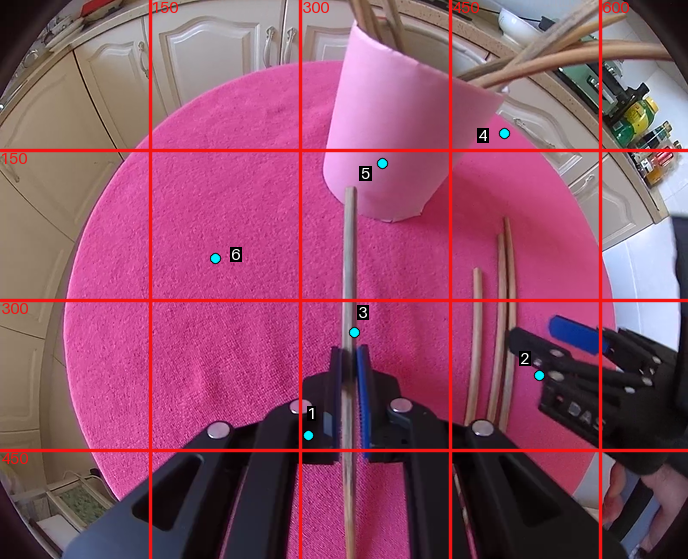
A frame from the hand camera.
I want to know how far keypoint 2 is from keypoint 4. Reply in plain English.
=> Keypoint 2 and keypoint 4 are 11.4 in apart.
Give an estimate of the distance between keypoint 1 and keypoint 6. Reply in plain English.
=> The Euclidean distance from keypoint 1 to keypoint 6 measures 4.4 in.
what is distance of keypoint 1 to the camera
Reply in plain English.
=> The distance from the camera to keypoint 1 is 2.7 in.
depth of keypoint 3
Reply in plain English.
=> Relative to the camera, keypoint 3 sits at a depth of 4.9 in.
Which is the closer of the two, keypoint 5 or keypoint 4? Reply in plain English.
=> Looking at keypoint 5 and keypoint 4, the camera sits closer to keypoint 5.
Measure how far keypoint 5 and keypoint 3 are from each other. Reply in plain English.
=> The straight-line distance between keypoint 5 and keypoint 3 is 3.4 in.
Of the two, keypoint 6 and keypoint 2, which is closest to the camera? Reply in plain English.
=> From the camera's viewpoint, the closer of keypoint 6 and keypoint 2 is keypoint 6.
